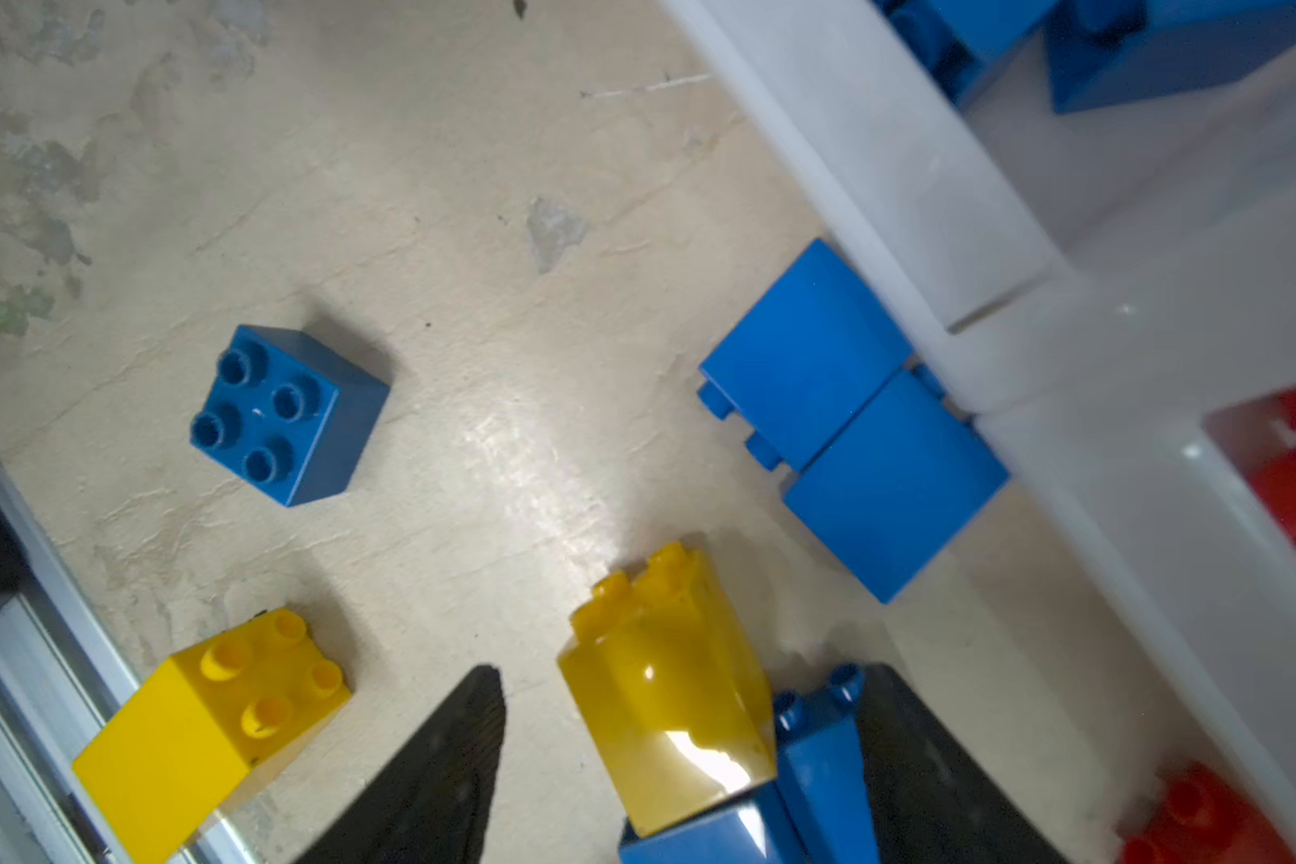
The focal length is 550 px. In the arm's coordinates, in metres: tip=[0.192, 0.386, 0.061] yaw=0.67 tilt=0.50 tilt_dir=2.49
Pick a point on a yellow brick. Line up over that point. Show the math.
Yellow brick: pixel (670, 696)
Where the gripper would land: (687, 655)
Error right in the picture ≈ -0.003 m
Error up in the picture ≈ -0.008 m
Picture right, in the arm's axes = (cos(yaw), sin(yaw)) = (cos(0.67), sin(0.67)) = (0.784, 0.621)
Picture up, in the arm's axes = (-sin(yaw), cos(yaw)) = (-0.621, 0.784)
Move = error right · picture right + error up · picture up = -0.003 · (0.784, 0.621) + (-0.008) · (-0.621, 0.784) = (0.003, -0.008) m
Goal = tip + move = (0.192, 0.386) + (0.003, -0.008) = (0.195, 0.378) m
Distance to move = √(0.003² + (-0.008)²) = 0.009 m
Lined up to begin with (within 0.02 m)? 0.009 < 0.02, so yes
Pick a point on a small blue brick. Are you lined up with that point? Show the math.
Small blue brick: pixel (825, 754)
Where the gripper would land: (687, 655)
Error right in the picture ≈ 0.030 m
Error up in the picture ≈ -0.026 m
Picture right, in the arm's axes = (cos(yaw), sin(yaw)) = (cos(0.67), sin(0.67)) = (0.784, 0.621)
Picture up, in the arm's axes = (-sin(yaw), cos(yaw)) = (-0.621, 0.784)
Move = error right · picture right + error up · picture up = 0.030 · (0.784, 0.621) + (-0.026) · (-0.621, 0.784) = (0.040, -0.002) m
Goal = tip + move = (0.192, 0.386) + (0.040, -0.002) = (0.232, 0.384) m
Distance to move = √(0.040² + (-0.002)²) = 0.040 m
Lined up (within 0.02 m)? 0.040 ≥ 0.02, so no
